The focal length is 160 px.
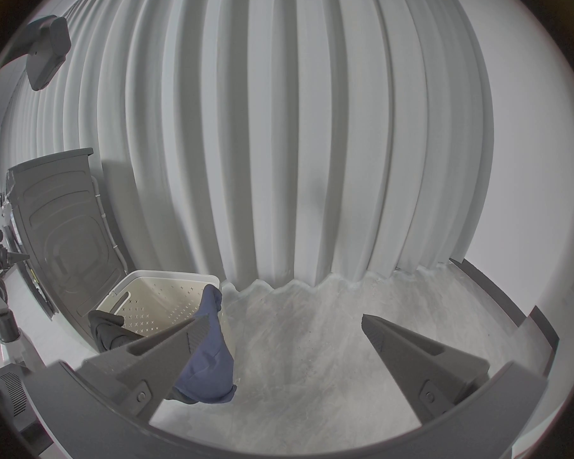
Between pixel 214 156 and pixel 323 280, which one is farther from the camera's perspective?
pixel 323 280

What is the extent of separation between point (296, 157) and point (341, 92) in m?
0.333

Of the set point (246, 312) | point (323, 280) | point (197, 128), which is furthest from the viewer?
point (323, 280)

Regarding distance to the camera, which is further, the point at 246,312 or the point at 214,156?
the point at 246,312

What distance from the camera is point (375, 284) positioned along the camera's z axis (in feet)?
2.926

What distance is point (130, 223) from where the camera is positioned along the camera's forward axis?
65.4cm

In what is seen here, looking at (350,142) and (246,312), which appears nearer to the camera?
(350,142)

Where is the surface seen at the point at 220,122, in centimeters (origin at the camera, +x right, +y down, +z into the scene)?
(-23.8, -39.0, 50.8)

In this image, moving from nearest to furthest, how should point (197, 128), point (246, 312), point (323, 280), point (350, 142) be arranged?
1. point (197, 128)
2. point (350, 142)
3. point (246, 312)
4. point (323, 280)

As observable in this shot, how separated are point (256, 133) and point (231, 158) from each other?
0.142 m

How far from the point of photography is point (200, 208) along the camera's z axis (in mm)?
673

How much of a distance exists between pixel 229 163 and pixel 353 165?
524 millimetres

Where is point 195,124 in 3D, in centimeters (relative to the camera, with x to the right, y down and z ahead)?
(-36.5, -42.6, 54.5)

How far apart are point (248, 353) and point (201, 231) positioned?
56.1 centimetres

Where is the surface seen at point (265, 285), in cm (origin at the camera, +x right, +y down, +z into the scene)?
(-12.1, 31.8, 89.9)

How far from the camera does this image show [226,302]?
2.587 ft

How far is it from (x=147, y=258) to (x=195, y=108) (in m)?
0.823

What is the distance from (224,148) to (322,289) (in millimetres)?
831

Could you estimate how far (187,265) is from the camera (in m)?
0.836

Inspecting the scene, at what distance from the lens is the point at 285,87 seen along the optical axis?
1.642ft

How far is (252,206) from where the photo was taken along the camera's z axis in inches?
28.91

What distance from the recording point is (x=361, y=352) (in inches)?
20.83

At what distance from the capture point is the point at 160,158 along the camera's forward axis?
0.602 meters
